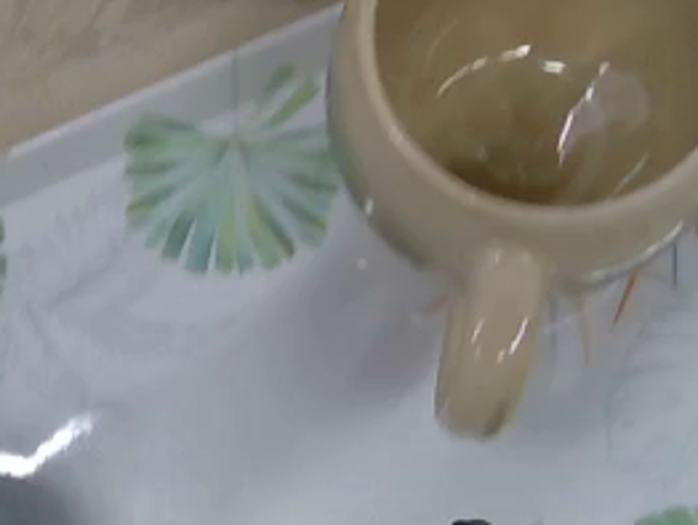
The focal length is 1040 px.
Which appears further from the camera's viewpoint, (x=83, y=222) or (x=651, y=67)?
(x=83, y=222)

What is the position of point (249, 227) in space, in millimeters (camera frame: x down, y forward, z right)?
(-10, 326, -32)

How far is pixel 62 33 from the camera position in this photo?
1.143ft

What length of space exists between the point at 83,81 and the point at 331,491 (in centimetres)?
15.8

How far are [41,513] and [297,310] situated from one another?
0.10m

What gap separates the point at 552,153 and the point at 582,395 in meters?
0.07

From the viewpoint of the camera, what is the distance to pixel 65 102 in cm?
34.4

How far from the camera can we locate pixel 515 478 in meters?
0.31

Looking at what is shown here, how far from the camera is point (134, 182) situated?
33.2 cm

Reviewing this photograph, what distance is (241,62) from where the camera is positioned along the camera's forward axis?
324 mm

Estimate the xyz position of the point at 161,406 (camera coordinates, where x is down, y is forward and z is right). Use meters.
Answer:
(0.045, 0.317, -0.058)

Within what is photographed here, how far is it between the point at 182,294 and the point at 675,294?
0.15m

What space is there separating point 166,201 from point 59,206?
36 millimetres

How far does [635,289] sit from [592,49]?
2.73 inches

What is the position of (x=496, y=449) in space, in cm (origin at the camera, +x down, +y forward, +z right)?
(5.5, 31.0, 4.3)

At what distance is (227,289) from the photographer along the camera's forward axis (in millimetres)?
323

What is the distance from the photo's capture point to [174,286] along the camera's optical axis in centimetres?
32.4

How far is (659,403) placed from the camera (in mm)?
311

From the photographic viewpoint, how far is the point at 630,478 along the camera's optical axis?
307mm
